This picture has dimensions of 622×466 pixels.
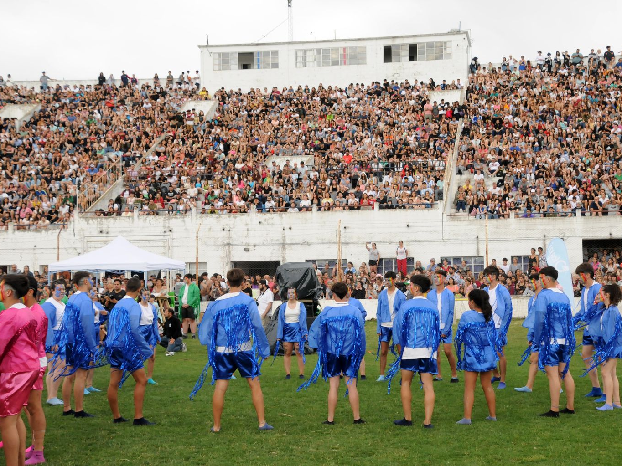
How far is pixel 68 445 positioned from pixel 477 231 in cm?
1933

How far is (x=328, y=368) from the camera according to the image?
27.6 ft

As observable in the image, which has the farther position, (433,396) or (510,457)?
(433,396)

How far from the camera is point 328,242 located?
2628 cm

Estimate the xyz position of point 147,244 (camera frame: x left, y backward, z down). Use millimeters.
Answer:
(6166, -27214, 446)

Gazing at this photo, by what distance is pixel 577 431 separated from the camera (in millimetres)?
7796

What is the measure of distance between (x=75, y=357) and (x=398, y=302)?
4865 mm

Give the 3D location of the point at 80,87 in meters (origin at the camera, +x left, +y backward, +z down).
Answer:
(13.14, -41.22, -8.28)

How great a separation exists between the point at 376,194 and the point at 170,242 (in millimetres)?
7924

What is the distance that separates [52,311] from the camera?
9596 millimetres

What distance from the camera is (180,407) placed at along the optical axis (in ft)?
31.9

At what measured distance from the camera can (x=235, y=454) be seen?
721 cm

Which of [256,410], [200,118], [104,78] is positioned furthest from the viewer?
[104,78]

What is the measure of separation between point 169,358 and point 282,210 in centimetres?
1254

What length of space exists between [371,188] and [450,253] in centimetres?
414

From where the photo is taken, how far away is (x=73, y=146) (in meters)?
34.4

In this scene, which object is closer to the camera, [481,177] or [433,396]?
[433,396]

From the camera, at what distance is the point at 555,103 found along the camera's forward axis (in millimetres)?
31914

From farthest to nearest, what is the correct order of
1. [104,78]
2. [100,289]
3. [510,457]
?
[104,78], [100,289], [510,457]

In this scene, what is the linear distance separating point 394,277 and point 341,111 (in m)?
24.2

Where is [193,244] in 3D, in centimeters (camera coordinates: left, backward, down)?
(435, -2680, 42)

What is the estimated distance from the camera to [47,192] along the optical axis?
30454 millimetres
